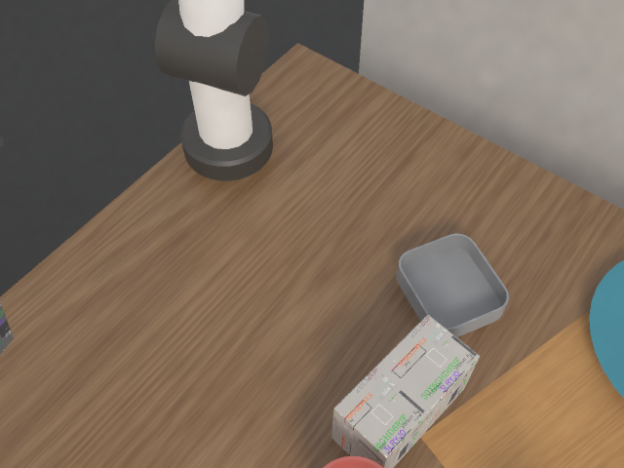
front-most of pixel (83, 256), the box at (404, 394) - The box at (404, 394)
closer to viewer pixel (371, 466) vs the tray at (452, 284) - Pixel (371, 466)
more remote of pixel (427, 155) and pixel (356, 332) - Pixel (427, 155)
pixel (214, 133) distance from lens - 78.9 centimeters
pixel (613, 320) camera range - 70.6 centimeters
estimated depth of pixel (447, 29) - 103.0 centimeters
